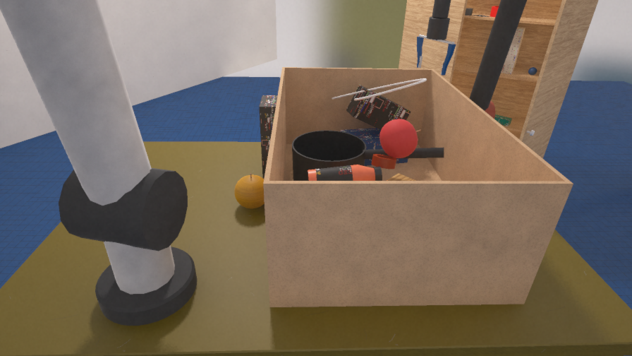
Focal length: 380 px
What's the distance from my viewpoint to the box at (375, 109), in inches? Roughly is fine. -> 37 inches.
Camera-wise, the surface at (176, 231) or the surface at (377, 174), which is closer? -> The surface at (176, 231).
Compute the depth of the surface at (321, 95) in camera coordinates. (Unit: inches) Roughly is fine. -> 41 inches.
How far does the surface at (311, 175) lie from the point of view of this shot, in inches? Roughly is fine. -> 29 inches.
